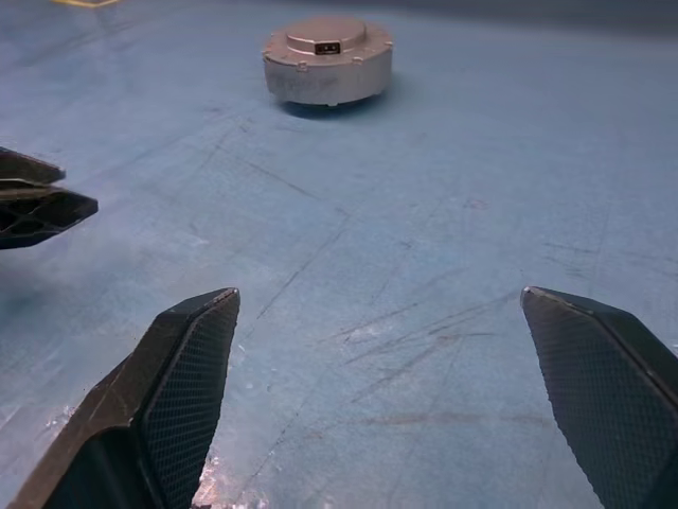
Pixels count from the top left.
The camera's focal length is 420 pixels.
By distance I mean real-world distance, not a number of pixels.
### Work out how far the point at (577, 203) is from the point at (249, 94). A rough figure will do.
~24 cm

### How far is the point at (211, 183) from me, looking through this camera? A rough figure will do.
~24 cm

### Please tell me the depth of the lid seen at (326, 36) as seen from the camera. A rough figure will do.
~27 cm

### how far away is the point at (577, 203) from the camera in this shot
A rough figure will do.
~21 cm

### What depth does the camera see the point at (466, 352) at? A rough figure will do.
~15 cm

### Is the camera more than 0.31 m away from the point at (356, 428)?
no

